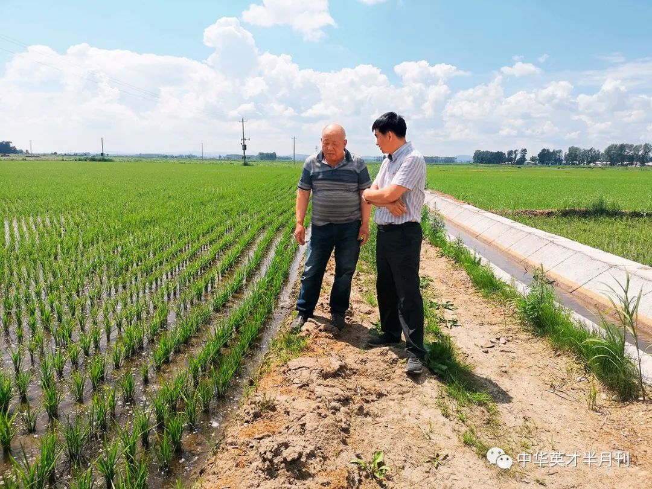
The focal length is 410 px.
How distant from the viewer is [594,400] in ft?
8.69

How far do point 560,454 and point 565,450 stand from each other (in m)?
0.05

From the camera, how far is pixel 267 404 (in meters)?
2.57

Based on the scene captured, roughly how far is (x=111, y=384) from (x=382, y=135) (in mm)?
2651

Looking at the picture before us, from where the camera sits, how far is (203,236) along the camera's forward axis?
8.29 meters

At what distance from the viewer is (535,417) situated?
2.56 m

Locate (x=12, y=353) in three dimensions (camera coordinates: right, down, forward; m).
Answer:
(-2.39, 0.83, 3.10)

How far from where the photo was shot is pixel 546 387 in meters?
2.94

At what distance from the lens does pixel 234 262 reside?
6566 millimetres

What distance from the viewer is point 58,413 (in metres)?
2.58

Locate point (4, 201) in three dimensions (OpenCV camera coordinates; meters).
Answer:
(-10.29, -1.36, 12.99)

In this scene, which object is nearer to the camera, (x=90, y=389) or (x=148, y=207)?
(x=90, y=389)

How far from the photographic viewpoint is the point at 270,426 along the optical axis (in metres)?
2.39

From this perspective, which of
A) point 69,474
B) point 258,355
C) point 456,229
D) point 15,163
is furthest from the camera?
point 15,163

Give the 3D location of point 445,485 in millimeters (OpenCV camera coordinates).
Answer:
(593, 1197, 2020)

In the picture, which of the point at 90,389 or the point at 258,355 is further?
the point at 258,355

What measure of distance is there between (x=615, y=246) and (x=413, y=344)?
6.31 meters

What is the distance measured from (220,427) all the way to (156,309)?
7.56ft

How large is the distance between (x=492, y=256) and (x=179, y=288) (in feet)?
19.0

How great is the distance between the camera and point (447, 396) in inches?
108

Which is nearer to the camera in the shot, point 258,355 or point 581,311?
point 258,355

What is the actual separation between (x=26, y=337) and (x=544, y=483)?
411cm

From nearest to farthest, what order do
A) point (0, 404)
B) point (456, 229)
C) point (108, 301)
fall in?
point (0, 404) → point (108, 301) → point (456, 229)
